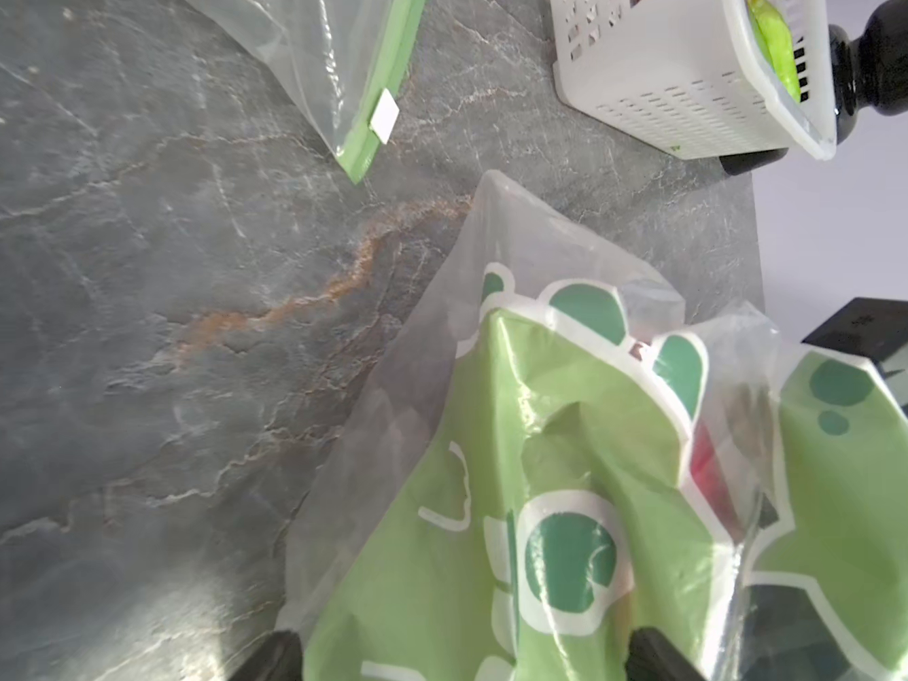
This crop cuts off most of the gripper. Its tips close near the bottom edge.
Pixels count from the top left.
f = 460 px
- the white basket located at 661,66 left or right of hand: right
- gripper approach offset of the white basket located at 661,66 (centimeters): 21.7
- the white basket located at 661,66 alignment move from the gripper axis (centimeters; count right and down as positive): 10.5, -12.3
